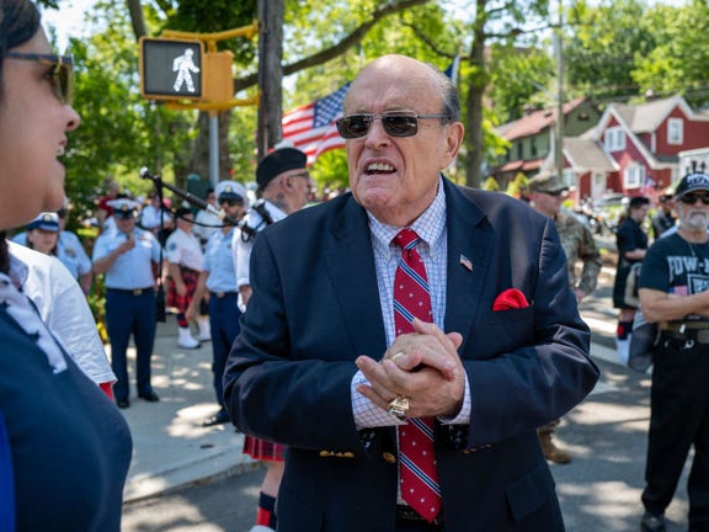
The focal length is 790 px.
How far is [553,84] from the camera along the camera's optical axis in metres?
72.6

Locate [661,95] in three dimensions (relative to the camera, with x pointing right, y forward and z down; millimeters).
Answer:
(25317, 64001, -14063)

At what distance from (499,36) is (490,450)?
2078 cm

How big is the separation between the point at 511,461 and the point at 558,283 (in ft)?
1.77

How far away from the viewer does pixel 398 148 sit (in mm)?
2430

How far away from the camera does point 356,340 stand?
225cm

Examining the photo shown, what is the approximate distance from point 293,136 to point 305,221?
9156 millimetres

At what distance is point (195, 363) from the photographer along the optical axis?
32.3ft

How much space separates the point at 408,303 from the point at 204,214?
337 inches

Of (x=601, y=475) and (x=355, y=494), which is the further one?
(x=601, y=475)

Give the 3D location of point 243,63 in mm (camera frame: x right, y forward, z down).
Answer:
(-2089, 14990, -3809)

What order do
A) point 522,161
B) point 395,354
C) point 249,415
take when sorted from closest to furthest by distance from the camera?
point 395,354 → point 249,415 → point 522,161

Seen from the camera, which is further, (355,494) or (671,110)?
(671,110)

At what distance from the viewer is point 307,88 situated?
33.7 meters

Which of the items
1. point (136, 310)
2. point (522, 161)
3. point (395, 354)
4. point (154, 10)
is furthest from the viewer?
point (522, 161)

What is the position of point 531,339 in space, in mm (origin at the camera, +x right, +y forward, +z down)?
(528, 2338, 219)

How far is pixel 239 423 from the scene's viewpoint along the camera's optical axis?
7.65 ft

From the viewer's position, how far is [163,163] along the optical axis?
2961 cm

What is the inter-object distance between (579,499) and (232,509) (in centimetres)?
234

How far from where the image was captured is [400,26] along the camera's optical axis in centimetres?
2198

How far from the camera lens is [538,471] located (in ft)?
7.75

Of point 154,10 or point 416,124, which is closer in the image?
point 416,124

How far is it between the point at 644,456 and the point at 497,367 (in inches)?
180
